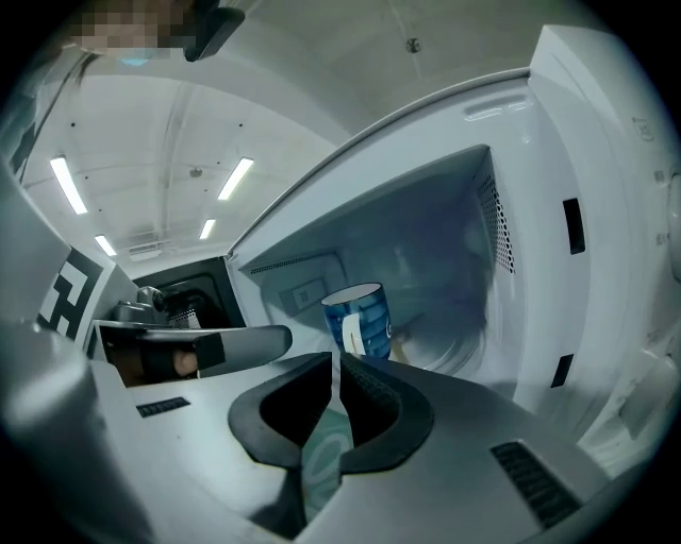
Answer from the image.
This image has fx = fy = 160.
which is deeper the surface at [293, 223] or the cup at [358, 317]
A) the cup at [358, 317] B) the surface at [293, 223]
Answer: A
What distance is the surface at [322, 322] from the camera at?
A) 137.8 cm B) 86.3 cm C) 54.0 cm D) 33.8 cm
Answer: D
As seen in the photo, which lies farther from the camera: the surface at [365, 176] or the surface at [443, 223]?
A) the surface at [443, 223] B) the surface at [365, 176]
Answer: A
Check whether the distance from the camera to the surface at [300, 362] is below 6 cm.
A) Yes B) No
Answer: B
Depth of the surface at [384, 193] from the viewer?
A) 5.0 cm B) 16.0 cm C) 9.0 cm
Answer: C
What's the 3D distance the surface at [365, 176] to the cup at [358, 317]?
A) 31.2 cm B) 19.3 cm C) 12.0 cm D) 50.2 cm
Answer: C
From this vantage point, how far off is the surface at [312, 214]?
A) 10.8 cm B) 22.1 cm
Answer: A
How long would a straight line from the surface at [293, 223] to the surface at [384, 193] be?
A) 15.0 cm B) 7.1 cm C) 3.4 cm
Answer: B
